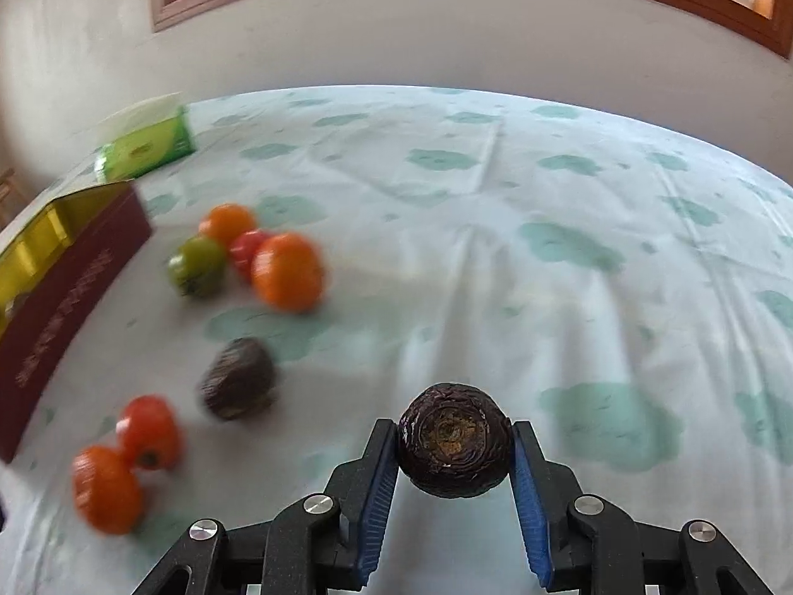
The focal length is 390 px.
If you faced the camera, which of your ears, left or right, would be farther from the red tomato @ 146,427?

left

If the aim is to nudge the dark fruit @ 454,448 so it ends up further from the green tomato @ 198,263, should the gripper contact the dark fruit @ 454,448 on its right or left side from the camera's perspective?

left

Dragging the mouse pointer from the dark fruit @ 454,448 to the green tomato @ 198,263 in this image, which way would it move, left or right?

left

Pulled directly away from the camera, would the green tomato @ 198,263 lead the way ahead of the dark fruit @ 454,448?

yes

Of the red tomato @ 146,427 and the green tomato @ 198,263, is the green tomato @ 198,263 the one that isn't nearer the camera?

yes

